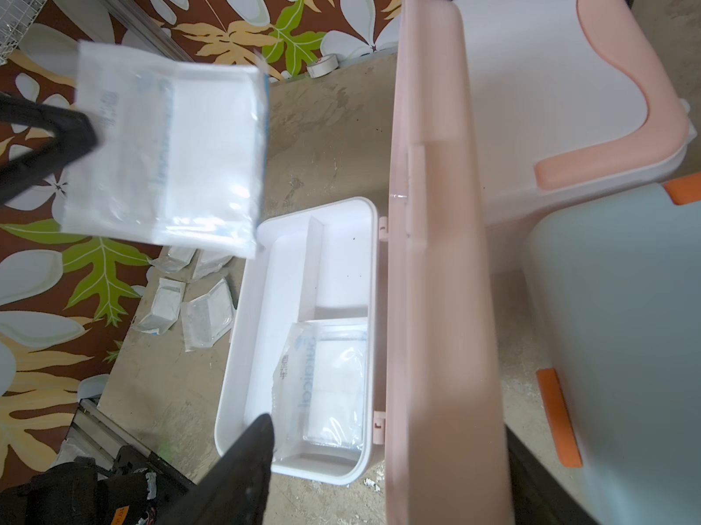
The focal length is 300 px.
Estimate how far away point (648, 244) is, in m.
0.153
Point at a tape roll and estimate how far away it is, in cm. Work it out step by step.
Position in the image: (324, 66)
Edges: (309, 74), (336, 58)
Apparent span = sqrt((336 - 309)^2 + (74 - 58)^2) = 31 px
Real span ≈ 6.3 cm
Distance from the camera = focal length * real span / apparent span = 300 * 6.3 / 31 = 61.0 cm
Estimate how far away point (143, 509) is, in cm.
41.6
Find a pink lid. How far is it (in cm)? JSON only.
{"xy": [447, 478], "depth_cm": 6.2}
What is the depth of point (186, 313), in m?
0.539
